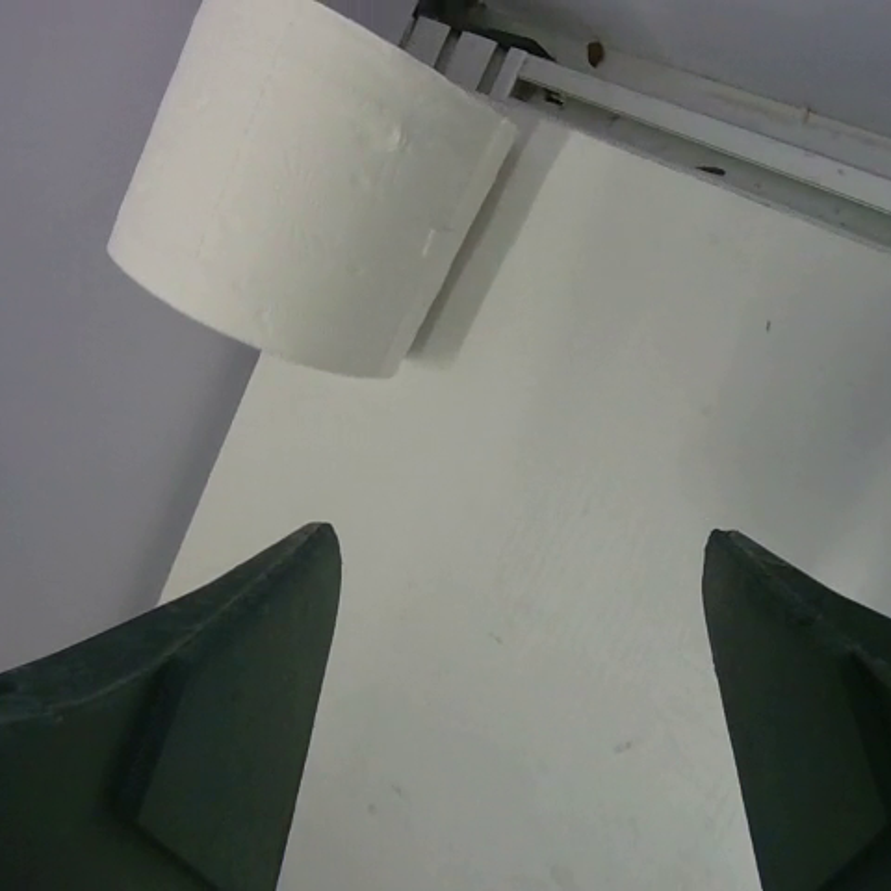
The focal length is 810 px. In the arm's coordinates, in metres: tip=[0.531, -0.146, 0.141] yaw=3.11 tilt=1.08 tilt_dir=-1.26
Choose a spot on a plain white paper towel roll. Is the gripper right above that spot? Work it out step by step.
Plain white paper towel roll: pixel (320, 158)
Going straight down, the gripper lands at: (736, 538)
Offset right in the picture ≈ -0.095 m
Offset up in the picture ≈ 0.112 m
Picture right, in the arm's axes = (cos(yaw), sin(yaw)) = (cos(3.11), sin(3.11)) = (-1.000, 0.032)
Picture up, in the arm's axes = (-sin(yaw), cos(yaw)) = (-0.032, -1.000)
Move = offset right × picture right + offset up × picture up = -0.095 × (-1.000, 0.032) + 0.112 × (-0.032, -1.000) = (0.091, -0.115) m
Target = tip + move = (0.531, -0.146) + (0.091, -0.115) = (0.622, -0.261) m
Distance to move = √(0.091² + (-0.115)²) = 0.147 m
Lined up (within 0.02 m)? 0.147 ≥ 0.02, so no
